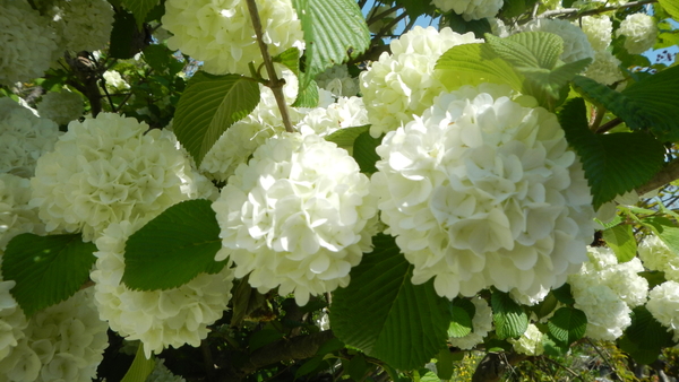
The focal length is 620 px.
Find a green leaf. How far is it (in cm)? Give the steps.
Location: (390, 310)
Edge pixels: (358, 266), (428, 361)
Size in pixels = √((428 − 358)² + (361 − 266)²) = 118 px
Actual size ≈ 4.8 cm
Depth = focal length × actual size / size in pixels = 620 × 4.8 / 118 = 25.2 cm
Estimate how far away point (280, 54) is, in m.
0.309
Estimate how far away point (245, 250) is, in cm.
23.8
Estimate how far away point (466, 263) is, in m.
0.208
